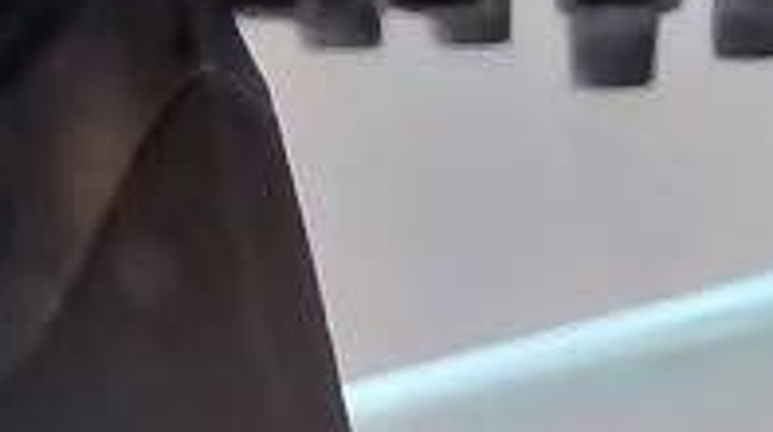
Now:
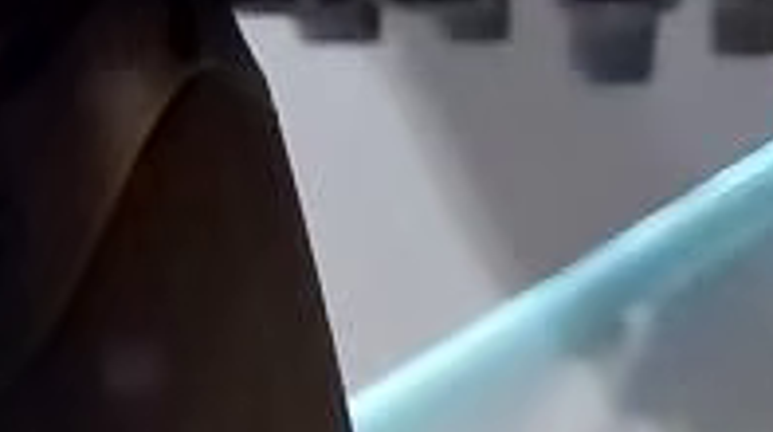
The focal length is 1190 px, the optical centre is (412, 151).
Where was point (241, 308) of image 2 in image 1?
on the gripper
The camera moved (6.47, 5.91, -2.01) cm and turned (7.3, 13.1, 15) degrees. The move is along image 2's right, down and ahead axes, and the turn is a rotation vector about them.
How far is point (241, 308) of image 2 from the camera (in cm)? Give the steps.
Same point in image 1: it moves with the camera, so can't triangulate
Depth ≈ 6.8 cm
